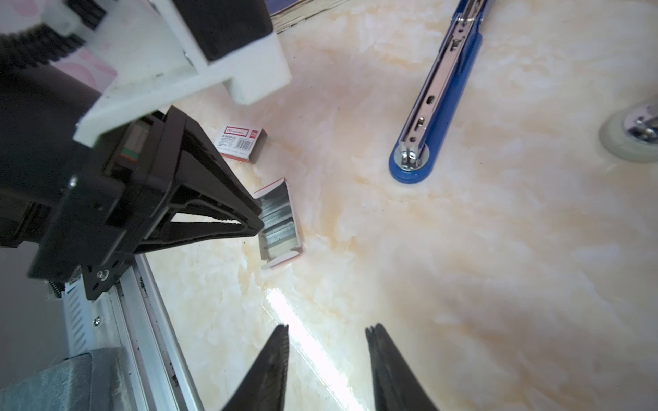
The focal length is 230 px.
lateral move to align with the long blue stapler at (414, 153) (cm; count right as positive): +7.3
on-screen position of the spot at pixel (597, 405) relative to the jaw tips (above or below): below
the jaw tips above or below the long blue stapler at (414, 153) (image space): below
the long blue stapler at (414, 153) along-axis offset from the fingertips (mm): 120
